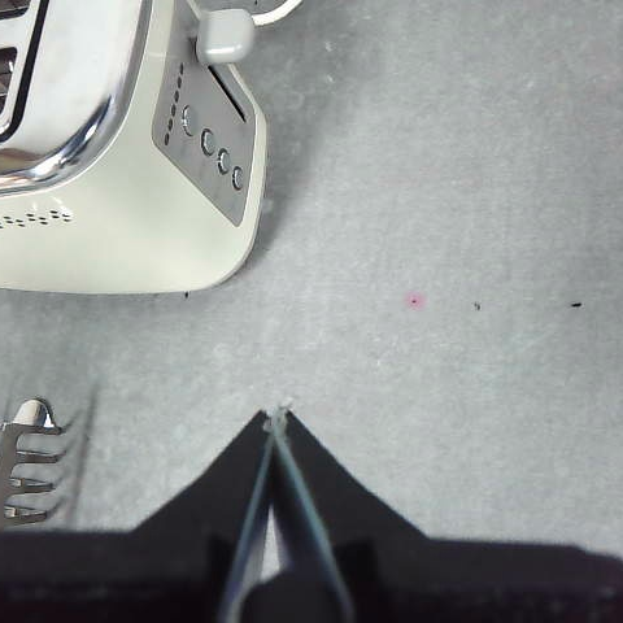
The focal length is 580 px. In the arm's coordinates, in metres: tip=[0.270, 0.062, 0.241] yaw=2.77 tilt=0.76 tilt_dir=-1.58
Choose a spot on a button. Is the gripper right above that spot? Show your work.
Button: pixel (190, 121)
Where the gripper would land: (405, 477)
Error right in the image: about -0.080 m
Error up in the image: about 0.165 m
Image right, in the arm's axes = (cos(yaw), sin(yaw)) = (cos(2.77), sin(2.77)) = (-0.932, 0.363)
Image up, in the arm's axes = (-sin(yaw), cos(yaw)) = (-0.363, -0.932)
Move = error right * image right + error up * image up = -0.080 * (-0.932, 0.363) + 0.165 * (-0.363, -0.932) = (0.015, -0.183) m
New position = tip + move = (0.270, 0.062) + (0.015, -0.183) = (0.285, -0.121) m
Distance to move = sqrt(0.015^2 + (-0.183)^2) = 0.184 m
Lined up (within 0.02 m)? 0.184 >= 0.02, so no
